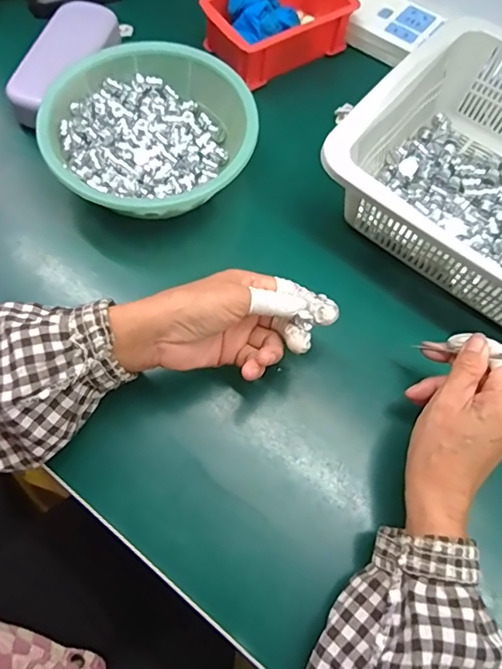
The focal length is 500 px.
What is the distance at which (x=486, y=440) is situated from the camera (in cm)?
32.0

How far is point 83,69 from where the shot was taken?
17.95 inches

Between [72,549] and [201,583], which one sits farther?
[72,549]

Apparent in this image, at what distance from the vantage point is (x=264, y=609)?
0.342 m

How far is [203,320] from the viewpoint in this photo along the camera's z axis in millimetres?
335

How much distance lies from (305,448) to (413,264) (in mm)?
184

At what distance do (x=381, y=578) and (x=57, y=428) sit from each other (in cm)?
22.9

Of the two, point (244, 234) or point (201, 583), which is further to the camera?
point (244, 234)

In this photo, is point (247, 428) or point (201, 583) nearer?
point (201, 583)

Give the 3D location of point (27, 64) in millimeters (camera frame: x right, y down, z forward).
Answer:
(-226, -272, 491)

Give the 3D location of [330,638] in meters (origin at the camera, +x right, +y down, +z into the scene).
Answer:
(0.048, 0.185, 0.314)

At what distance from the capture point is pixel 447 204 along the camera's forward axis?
47.3 cm

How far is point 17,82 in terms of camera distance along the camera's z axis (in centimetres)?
48.1

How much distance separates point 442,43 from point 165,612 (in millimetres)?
600

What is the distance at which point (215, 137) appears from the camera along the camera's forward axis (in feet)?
1.609

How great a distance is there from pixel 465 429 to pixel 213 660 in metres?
0.371

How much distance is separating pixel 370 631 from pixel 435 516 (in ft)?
0.256

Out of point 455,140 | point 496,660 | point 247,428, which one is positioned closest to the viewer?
point 496,660

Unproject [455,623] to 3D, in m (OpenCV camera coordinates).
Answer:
(0.114, 0.161, 0.291)

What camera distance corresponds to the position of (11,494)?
59.0 centimetres

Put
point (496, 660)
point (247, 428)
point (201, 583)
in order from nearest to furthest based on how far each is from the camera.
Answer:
point (496, 660), point (201, 583), point (247, 428)

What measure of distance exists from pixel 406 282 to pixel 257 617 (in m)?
0.294

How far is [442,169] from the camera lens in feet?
1.609
